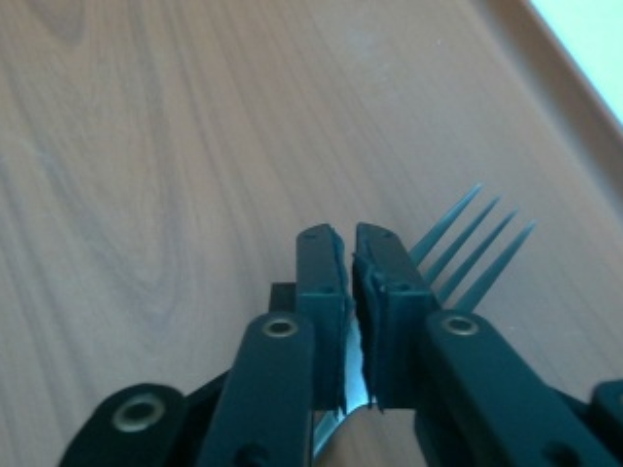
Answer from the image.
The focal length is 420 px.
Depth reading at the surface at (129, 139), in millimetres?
138

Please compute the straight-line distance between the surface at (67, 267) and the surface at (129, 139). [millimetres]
45

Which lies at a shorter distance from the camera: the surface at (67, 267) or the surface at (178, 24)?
surface at (67, 267)

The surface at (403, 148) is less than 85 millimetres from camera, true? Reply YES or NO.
NO.

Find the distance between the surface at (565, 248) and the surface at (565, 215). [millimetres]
11

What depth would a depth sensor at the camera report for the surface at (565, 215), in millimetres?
134

